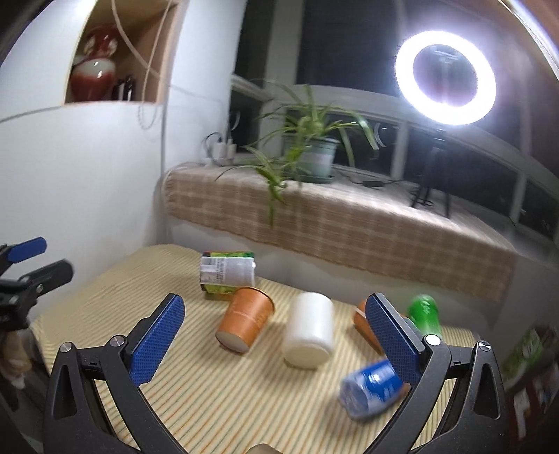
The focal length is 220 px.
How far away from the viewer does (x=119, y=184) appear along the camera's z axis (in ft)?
1.415

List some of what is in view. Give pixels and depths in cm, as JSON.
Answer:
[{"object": "carton", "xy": [227, 276], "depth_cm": 35.6}]

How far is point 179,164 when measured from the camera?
1.954 ft

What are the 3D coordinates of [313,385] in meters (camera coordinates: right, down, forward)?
(0.051, 0.207, 0.234)

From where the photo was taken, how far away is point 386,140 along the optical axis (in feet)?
3.098

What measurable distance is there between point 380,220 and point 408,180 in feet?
2.661

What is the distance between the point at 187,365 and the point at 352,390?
0.710ft

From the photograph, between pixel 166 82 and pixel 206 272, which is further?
pixel 166 82

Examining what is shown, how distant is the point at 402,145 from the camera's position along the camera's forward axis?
897 millimetres

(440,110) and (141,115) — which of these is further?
(141,115)

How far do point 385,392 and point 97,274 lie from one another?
639 millimetres

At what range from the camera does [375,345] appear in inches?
11.40

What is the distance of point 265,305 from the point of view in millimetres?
305

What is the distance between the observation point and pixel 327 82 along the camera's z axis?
94.4cm

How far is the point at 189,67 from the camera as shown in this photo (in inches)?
18.88

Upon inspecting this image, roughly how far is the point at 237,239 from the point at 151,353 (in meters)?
0.449

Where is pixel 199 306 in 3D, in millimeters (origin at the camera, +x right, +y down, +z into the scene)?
(-138, 134, 356)

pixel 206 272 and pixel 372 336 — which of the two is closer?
pixel 372 336
